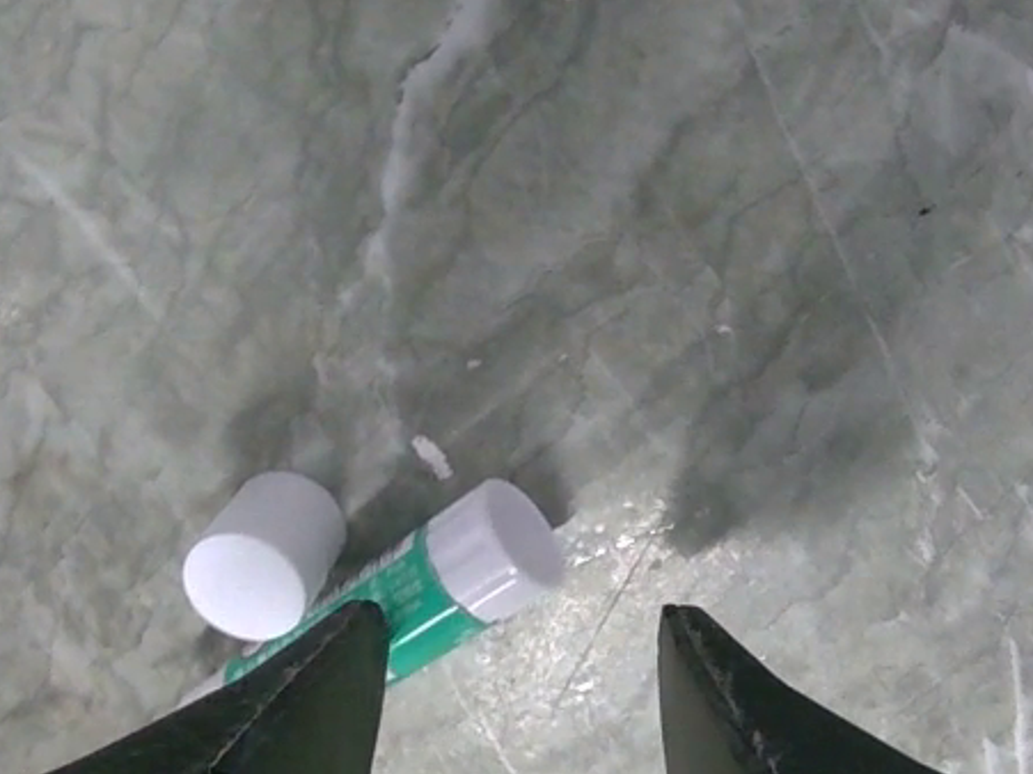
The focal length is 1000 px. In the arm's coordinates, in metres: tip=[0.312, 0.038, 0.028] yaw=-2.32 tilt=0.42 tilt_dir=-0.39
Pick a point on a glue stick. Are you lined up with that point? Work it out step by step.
Glue stick: pixel (424, 596)
Going straight down, the gripper lands at: (524, 619)
Gap right in the picture ≈ -0.015 m
Gap up in the picture ≈ 0.003 m
Picture right, in the arm's axes = (cos(yaw), sin(yaw)) = (cos(-2.32), sin(-2.32)) = (-0.681, -0.732)
Picture up, in the arm's axes = (-sin(yaw), cos(yaw)) = (0.732, -0.681)
Move = gap right × picture right + gap up × picture up = -0.015 × (-0.681, -0.732) + 0.003 × (0.732, -0.681) = (0.012, 0.009) m
Goal = tip + move = (0.312, 0.038) + (0.012, 0.009) = (0.324, 0.047) m
Distance to move = √(0.012² + 0.009²) = 0.015 m
Lined up (within 0.02 m)? 0.015 < 0.02, so yes
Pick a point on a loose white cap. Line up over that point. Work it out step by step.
Loose white cap: pixel (264, 555)
Going straight down, the gripper lands at: (524, 619)
Gap right in the picture ≈ -0.039 m
Gap up in the picture ≈ 0.010 m
Picture right, in the arm's axes = (cos(yaw), sin(yaw)) = (cos(-2.32), sin(-2.32)) = (-0.681, -0.732)
Picture up, in the arm's axes = (-sin(yaw), cos(yaw)) = (0.732, -0.681)
Move = gap right × picture right + gap up × picture up = -0.039 × (-0.681, -0.732) + 0.010 × (0.732, -0.681) = (0.034, 0.022) m
Goal = tip + move = (0.312, 0.038) + (0.034, 0.022) = (0.346, 0.060) m
Distance to move = √(0.034² + 0.022²) = 0.040 m
Lined up to begin with (within 0.02 m)? 0.040 ≥ 0.02, so no
